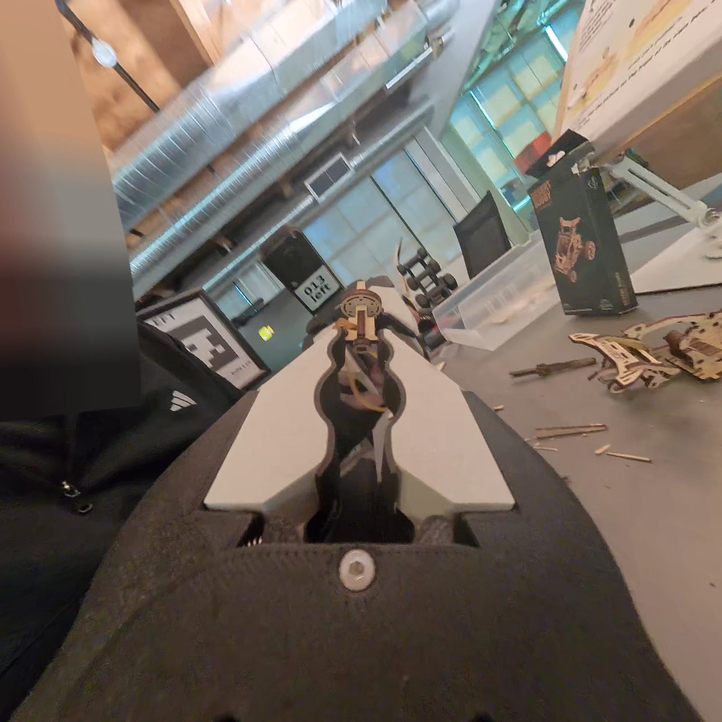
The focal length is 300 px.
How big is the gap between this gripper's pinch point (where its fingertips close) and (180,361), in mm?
293

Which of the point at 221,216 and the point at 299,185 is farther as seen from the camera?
the point at 299,185

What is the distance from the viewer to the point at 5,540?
0.587 feet

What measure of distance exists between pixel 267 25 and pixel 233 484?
349.5 cm

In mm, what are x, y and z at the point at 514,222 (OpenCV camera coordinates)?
(2528, -2275, 4973)

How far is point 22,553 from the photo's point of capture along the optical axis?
178mm

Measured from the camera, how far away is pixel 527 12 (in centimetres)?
396.4

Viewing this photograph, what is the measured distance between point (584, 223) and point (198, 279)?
5.273m

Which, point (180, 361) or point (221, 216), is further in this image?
point (221, 216)

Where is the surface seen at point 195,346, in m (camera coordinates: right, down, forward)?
(-0.435, -0.038, 0.798)

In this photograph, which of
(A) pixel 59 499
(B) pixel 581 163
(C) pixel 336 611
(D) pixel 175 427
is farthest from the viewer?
(B) pixel 581 163

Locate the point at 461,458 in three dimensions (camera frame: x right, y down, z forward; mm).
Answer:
(24, 23, 73)

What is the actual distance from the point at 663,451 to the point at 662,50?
0.345m

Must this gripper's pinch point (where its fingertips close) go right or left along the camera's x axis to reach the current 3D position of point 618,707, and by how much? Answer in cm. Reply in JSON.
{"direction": "right", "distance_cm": 3.1}

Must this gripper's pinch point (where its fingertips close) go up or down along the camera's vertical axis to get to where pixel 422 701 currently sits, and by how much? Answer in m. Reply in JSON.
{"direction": "down", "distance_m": 0.057}

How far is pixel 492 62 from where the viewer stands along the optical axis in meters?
4.345

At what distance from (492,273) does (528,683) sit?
75.6cm

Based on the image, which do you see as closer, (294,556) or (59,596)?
(294,556)

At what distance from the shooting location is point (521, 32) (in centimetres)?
422.5

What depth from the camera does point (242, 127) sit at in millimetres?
2641

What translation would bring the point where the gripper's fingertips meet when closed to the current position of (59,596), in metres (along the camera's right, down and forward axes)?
(-0.177, 0.152, 0.024)

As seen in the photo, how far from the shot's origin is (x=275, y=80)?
2.453 metres

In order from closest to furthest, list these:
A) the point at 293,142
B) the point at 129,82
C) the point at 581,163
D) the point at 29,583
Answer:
the point at 29,583 < the point at 581,163 < the point at 129,82 < the point at 293,142

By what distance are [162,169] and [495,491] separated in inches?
130.79

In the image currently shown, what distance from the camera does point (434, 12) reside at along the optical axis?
9.963 ft

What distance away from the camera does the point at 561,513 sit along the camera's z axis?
2.44 inches
